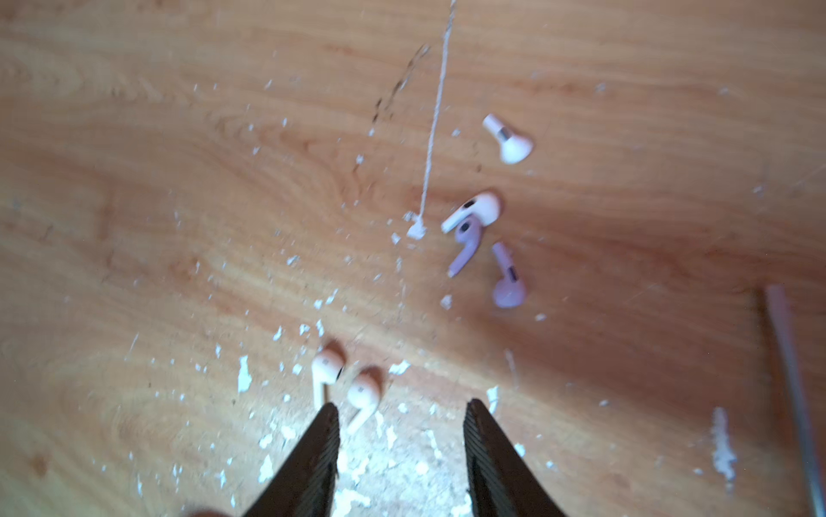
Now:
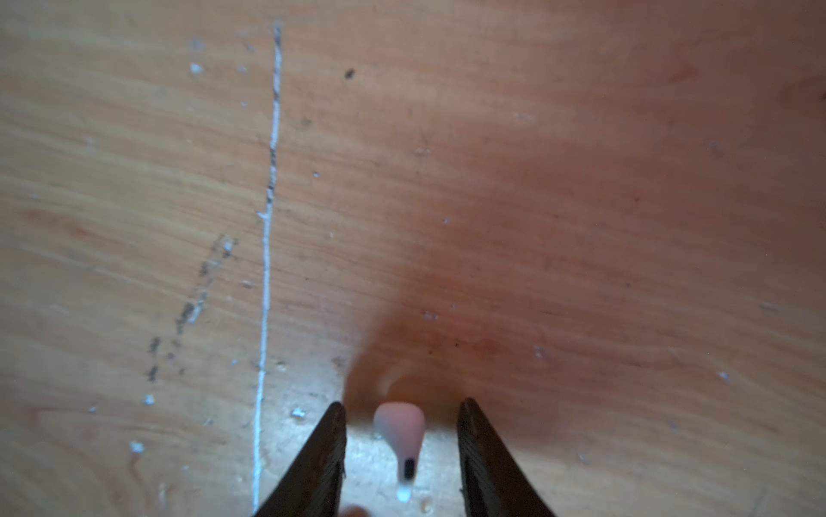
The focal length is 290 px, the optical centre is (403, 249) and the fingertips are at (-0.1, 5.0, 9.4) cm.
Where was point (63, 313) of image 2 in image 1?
[333, 90]
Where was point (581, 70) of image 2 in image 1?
out of view
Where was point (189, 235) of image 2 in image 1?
[405, 47]
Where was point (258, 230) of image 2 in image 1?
[441, 43]
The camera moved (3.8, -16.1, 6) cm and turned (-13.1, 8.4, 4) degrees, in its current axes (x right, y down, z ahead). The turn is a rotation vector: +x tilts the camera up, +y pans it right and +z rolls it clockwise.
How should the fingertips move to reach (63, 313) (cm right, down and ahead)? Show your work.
Match in image 1: (333, 90)
Lens distortion: small, but non-square pixels can throw off triangulation
Depth ~ 10.3 cm
Right of the camera ~ -12.1 cm
Down from the camera ~ 2.1 cm
Offset = (right, down, depth) - fingertips = (-12.1, 2.1, 10.3) - (-0.1, 5.0, 9.4) = (-12.0, -2.9, 0.9) cm
Would closing now pinch that exact spot? no
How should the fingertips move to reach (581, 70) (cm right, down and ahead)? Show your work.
Match in image 1: out of view, so can't triangulate
Depth ~ 8.6 cm
Right of the camera ~ 5.3 cm
Down from the camera ~ -5.0 cm
Offset = (right, down, depth) - fingertips = (5.3, -5.0, 8.6) - (-0.1, 5.0, 9.4) = (5.4, -10.0, -0.8) cm
Would closing now pinch that exact spot? no
